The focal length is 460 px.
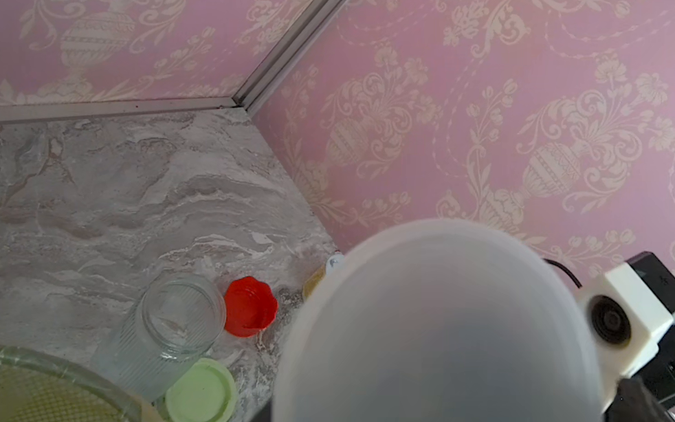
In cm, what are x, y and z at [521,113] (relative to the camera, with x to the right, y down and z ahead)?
(30.1, -14.9, 70.8)

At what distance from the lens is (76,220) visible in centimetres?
65.5

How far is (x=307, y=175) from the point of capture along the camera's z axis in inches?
38.65

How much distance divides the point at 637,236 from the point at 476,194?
0.894 ft

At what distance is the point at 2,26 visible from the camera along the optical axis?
1.944 feet

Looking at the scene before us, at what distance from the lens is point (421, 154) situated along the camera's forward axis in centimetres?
82.9

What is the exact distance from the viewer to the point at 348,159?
921 millimetres

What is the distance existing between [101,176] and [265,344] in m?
0.30

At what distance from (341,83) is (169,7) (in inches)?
12.25

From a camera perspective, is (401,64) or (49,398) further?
(401,64)

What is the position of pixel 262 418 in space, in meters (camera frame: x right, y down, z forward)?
(-0.012, 0.034, 0.094)

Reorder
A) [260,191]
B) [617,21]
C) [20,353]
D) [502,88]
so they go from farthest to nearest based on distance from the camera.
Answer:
[260,191] > [502,88] > [617,21] > [20,353]

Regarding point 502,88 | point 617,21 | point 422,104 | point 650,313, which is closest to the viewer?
point 650,313

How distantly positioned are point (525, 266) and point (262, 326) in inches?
25.58

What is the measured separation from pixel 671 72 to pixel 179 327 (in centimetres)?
68.6

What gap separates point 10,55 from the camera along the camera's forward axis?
0.64 meters

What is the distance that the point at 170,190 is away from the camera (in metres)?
0.76

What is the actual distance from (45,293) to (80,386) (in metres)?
0.34

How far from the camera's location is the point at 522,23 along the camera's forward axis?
67.3cm

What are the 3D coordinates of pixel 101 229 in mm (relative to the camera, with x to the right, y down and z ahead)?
(-273, 14, 668)

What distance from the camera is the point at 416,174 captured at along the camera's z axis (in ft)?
2.77

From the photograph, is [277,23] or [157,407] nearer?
[157,407]

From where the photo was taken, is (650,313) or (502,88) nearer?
(650,313)
